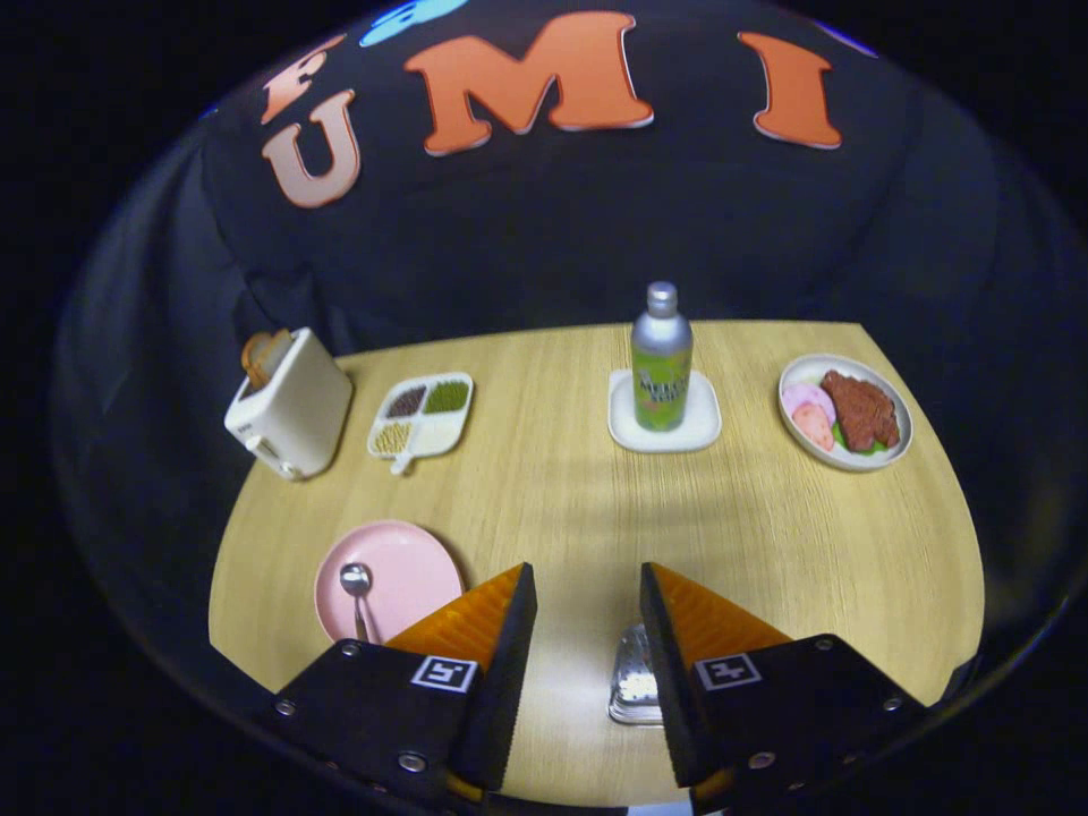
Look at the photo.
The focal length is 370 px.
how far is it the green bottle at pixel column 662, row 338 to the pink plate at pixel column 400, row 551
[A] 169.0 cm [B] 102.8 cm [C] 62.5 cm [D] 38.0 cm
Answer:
D
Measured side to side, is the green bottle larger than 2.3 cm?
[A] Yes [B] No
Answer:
A
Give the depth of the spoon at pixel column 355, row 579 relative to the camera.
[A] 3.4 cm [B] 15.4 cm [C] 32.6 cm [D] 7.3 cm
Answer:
C
